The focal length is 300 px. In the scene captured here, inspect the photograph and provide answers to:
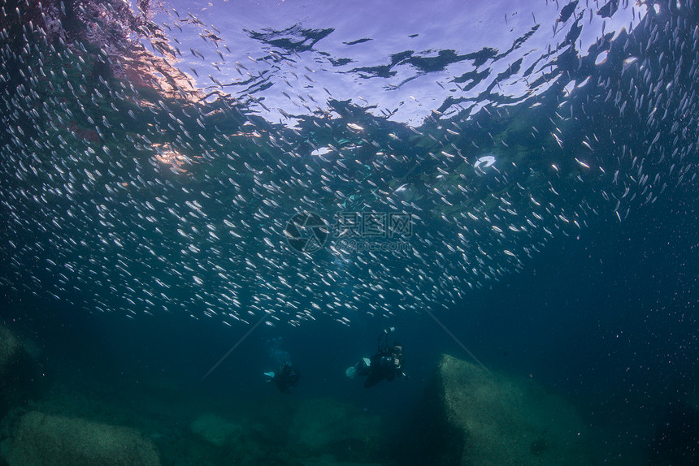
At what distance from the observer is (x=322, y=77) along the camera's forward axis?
9.44 meters

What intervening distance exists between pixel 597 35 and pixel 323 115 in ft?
28.3

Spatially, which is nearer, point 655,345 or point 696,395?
point 696,395

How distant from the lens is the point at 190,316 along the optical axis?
178ft

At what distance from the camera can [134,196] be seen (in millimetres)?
16469

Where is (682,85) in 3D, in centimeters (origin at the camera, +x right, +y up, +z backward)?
(1160, 514, -1033)

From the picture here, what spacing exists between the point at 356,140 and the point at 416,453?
13002mm

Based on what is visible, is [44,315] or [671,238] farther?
[44,315]

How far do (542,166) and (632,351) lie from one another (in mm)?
53462

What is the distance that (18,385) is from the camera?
13.3 m

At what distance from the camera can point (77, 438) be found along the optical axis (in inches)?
364

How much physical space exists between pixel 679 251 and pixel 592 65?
167ft

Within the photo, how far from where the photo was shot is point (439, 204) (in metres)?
17.5

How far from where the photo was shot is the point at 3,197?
1656 centimetres

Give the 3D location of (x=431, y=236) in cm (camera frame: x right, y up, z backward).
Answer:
(597, -26, -2144)

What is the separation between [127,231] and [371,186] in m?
17.7

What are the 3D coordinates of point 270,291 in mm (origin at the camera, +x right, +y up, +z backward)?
(-8660, -6351, -32375)

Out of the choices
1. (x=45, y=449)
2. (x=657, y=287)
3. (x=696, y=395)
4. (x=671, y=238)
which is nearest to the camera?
(x=45, y=449)

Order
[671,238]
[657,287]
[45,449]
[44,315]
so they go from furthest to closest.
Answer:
1. [657,287]
2. [44,315]
3. [671,238]
4. [45,449]

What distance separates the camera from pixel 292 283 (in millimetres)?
29859

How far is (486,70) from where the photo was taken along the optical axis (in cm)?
948

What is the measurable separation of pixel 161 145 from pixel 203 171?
6.84ft

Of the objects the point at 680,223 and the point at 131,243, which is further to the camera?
the point at 680,223
